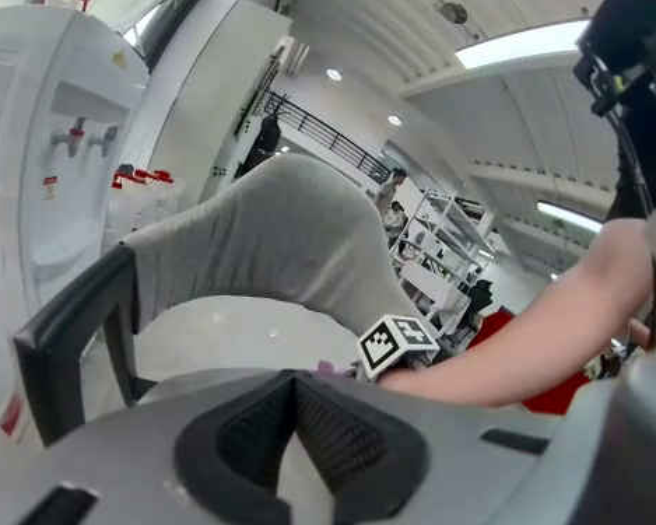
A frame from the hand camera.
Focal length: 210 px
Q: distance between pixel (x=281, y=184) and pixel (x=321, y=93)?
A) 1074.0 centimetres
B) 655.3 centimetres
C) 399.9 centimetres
B
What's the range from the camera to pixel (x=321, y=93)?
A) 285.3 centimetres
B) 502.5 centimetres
B
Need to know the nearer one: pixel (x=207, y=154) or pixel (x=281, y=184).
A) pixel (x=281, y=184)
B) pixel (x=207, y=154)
A
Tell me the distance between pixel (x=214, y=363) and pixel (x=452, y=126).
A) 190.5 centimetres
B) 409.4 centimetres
B
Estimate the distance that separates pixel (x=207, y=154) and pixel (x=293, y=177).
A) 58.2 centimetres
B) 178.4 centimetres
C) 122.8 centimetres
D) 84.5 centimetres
C
